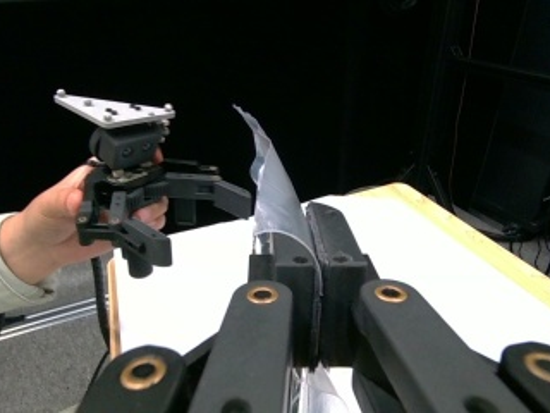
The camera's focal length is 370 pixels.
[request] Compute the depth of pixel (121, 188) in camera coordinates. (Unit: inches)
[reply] Close to 11.7in.
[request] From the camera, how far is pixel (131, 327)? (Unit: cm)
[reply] Maybe 46.3cm.
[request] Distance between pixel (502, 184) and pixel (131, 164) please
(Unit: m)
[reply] Just about 1.770m.
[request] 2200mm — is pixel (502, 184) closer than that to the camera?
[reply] yes
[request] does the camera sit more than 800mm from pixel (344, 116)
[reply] yes
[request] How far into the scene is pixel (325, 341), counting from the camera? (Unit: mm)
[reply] 81mm.
